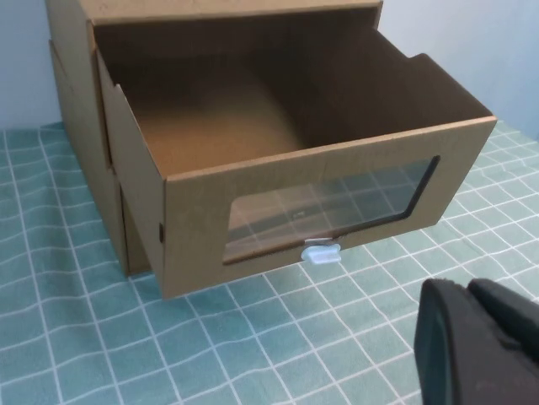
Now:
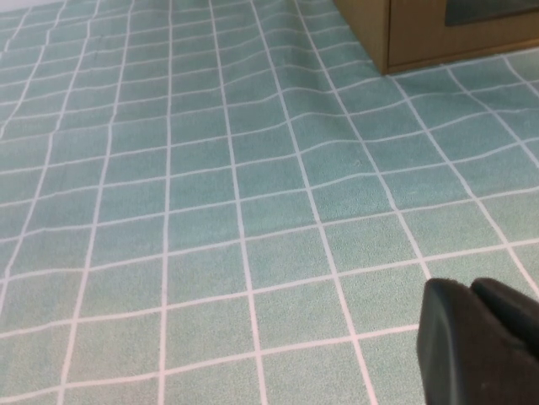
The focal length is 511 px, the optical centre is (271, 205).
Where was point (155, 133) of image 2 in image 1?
out of view
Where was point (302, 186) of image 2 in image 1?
[58, 402]
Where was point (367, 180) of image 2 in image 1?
[107, 394]
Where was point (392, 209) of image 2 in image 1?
out of view
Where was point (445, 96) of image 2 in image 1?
[168, 301]
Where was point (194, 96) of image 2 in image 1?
out of view
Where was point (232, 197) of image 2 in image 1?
out of view
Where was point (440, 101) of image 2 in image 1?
[165, 307]
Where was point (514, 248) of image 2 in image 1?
out of view
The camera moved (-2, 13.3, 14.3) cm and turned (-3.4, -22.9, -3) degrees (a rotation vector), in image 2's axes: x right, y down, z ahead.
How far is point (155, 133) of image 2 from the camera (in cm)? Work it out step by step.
Same point in image 1: out of view, so can't triangulate
Depth ≈ 36.2 cm
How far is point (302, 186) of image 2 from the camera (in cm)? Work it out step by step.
Same point in image 1: (58, 402)
Lens distortion: small
Without the rotation = (58, 402) rotated by (3.4, 22.9, 3) degrees = (267, 348)
Disparity in y = 348 − 186 = 162 px
Pixels from centre = 348 − 205 = 143 px
Depth = (focal length × move down − pixels from centre × move ahead) / disparity = (511 × 13.3 − 143 × 14.3) / 162 = (6796.3 − 2044.9) / 162 = 4751.4 / 162 = 29.3 cm
